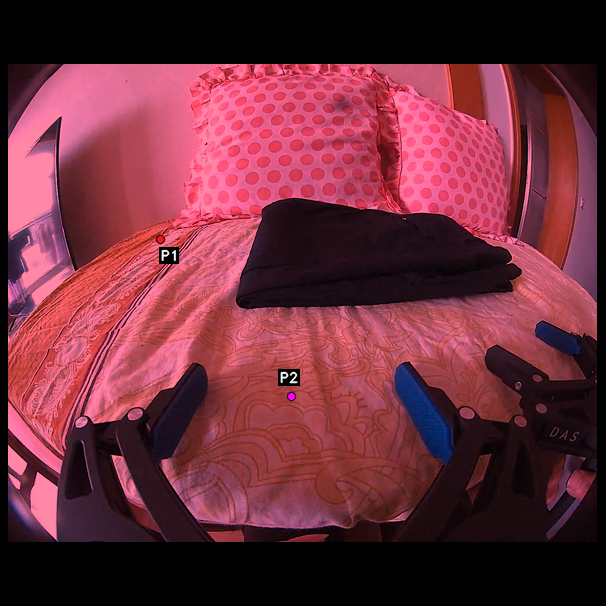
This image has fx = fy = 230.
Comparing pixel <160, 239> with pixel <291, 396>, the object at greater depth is pixel <160, 239>.
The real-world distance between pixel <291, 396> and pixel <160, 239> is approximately 416mm.
